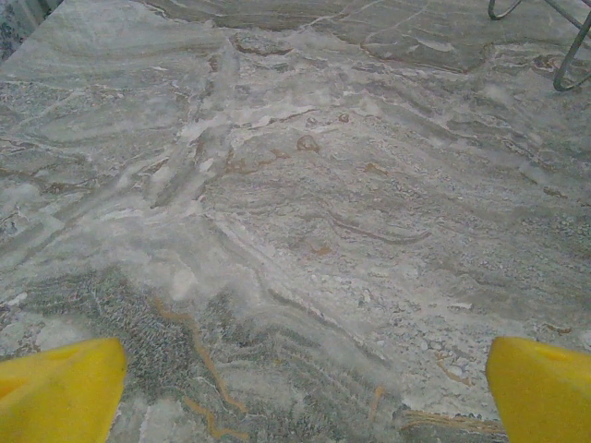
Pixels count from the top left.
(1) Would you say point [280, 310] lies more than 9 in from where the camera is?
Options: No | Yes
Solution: No
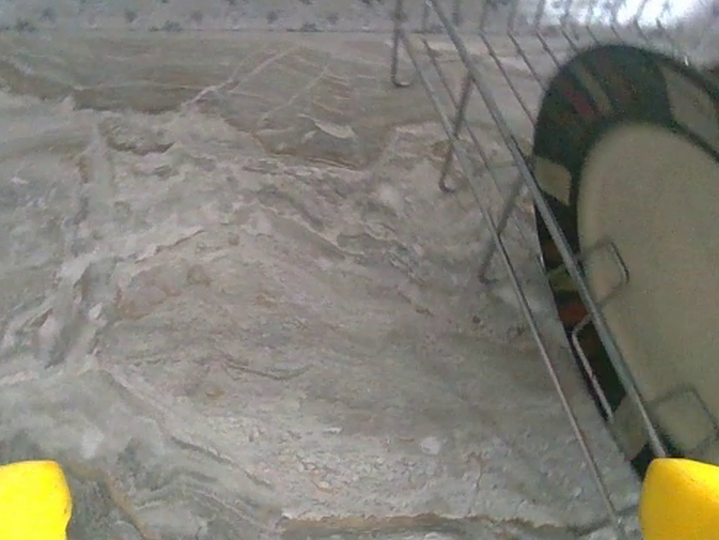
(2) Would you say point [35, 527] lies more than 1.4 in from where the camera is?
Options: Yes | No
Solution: Yes
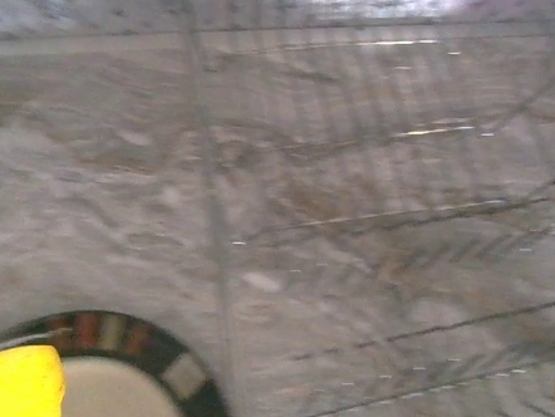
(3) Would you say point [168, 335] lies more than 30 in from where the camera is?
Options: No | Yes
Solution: No
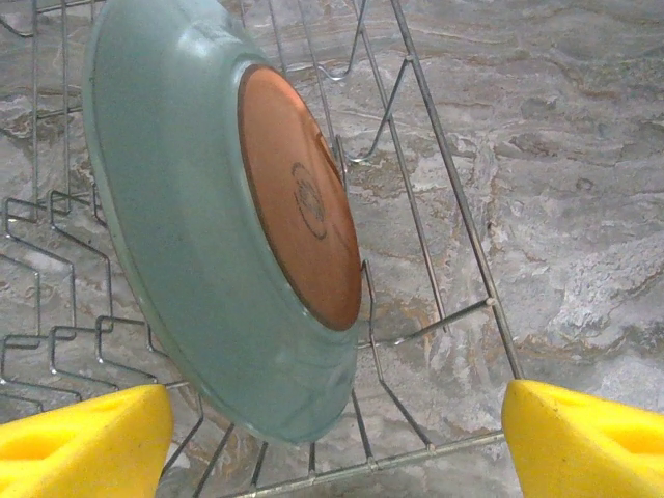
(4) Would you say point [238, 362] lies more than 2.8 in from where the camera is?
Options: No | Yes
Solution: Yes
